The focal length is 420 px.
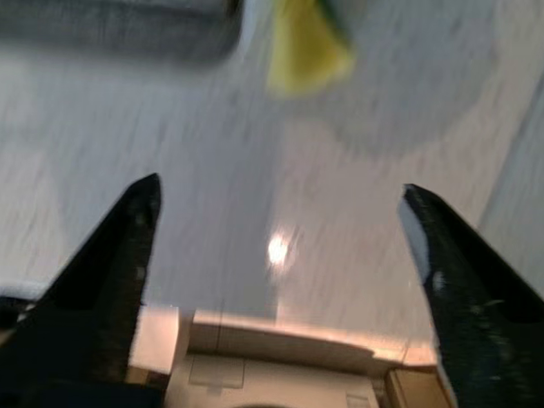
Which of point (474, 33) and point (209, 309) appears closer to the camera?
point (474, 33)

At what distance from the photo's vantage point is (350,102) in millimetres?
149

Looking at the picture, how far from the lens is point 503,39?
144 mm

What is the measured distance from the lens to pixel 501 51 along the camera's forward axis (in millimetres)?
146

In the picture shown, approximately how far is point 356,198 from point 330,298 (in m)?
0.048

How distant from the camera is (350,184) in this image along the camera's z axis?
0.161 m

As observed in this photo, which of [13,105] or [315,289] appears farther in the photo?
[315,289]

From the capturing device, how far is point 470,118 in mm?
154

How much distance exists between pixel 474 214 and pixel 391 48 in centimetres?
7.4

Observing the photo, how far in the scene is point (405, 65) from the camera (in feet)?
0.476

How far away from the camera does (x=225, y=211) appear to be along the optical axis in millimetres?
162

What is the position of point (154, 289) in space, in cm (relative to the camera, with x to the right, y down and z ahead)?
(-5.1, 3.8, 17.6)

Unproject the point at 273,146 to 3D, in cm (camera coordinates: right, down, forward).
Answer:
(0.0, -2.1, 15.3)

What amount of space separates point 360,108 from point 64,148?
109 millimetres

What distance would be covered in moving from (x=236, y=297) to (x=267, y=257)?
0.024 meters

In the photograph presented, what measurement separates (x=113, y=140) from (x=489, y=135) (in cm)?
13.9

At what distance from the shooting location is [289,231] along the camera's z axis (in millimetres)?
167

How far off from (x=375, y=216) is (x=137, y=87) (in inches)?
4.09

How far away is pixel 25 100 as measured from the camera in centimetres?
14.0

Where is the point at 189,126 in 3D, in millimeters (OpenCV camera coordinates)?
(-30, -28, 148)
